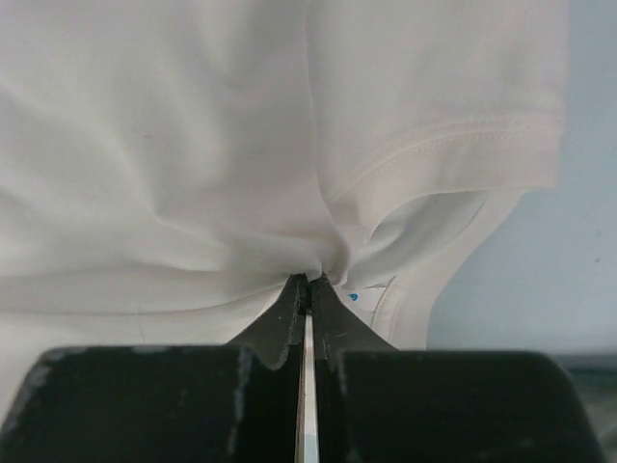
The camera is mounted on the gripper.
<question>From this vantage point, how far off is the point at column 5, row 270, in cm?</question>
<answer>14.6 centimetres</answer>
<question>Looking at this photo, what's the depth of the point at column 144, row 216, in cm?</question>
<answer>14.2 centimetres</answer>
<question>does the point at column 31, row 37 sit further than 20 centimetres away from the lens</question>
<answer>No</answer>
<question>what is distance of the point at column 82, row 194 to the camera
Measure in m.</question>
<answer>0.137 metres</answer>
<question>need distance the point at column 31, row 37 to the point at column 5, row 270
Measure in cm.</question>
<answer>9.0 centimetres</answer>
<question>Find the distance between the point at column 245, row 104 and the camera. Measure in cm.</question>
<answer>12.9 centimetres</answer>
